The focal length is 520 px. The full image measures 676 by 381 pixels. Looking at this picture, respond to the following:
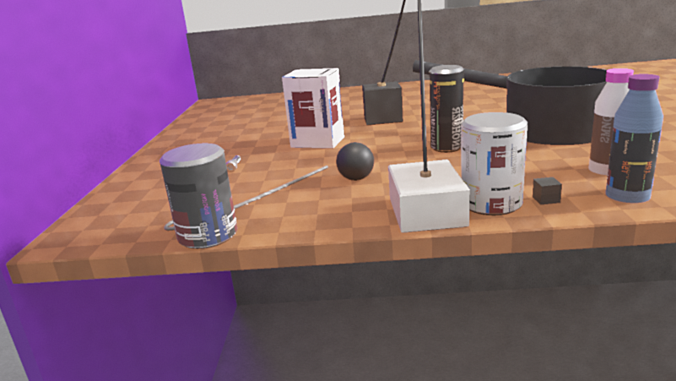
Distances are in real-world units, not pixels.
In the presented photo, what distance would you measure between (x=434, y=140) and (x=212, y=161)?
40.7cm

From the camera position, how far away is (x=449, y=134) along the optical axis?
2.730ft

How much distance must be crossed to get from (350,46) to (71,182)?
2.709ft

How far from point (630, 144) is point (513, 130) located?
14.3cm

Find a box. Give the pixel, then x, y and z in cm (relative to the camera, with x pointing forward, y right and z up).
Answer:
(313, 108), at (90.2, -4.3, 14.3)

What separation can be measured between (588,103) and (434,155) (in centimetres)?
24.6

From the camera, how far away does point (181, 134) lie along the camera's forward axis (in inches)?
43.22

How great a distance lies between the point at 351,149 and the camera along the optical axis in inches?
29.14

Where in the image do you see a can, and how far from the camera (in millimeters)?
[199,195], 580 millimeters

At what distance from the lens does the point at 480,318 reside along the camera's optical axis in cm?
152.7

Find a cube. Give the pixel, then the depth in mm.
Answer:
[547,190], 636 mm

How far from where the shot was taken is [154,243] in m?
0.63

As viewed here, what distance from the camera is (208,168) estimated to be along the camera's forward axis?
576mm

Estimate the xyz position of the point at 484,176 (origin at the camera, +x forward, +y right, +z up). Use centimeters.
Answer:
(60.8, 17.1, 1.6)

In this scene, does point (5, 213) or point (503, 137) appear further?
point (5, 213)

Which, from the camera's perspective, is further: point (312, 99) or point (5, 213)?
point (312, 99)

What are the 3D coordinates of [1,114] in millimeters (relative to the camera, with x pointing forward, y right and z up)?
(626, -415, 94)

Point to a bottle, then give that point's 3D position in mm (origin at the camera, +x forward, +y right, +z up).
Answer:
[635, 142], at (599, 342, 55)

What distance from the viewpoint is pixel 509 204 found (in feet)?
2.03

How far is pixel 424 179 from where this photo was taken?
24.40 inches

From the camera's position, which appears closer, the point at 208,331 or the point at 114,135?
the point at 114,135
